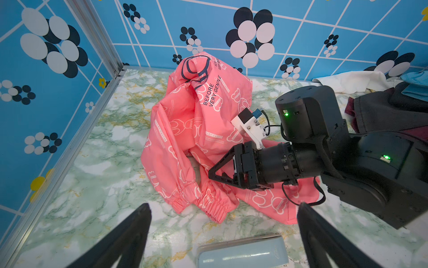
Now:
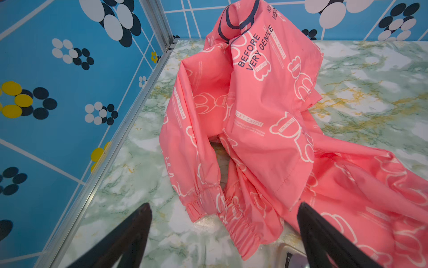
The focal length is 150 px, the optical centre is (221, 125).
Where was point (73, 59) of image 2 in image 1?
[13, 97]
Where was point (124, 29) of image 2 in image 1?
[69, 62]
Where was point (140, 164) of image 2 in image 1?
[87, 187]
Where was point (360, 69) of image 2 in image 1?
[265, 101]
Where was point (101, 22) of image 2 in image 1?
[44, 59]
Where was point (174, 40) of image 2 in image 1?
[124, 67]
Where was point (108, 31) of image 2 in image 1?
[51, 66]
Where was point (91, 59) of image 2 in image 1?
[32, 93]
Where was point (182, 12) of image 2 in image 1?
[131, 46]
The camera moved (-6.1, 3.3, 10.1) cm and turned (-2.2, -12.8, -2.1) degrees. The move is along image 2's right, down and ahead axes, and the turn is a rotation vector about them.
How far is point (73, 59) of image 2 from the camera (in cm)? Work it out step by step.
Same point in image 1: (13, 97)
Lens distortion: small, but non-square pixels can throw off triangulation
Depth ≈ 26.8 cm
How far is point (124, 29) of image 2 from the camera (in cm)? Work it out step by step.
Same point in image 1: (69, 62)
Lens distortion: small, but non-square pixels can throw off triangulation
Depth ≈ 35.9 cm
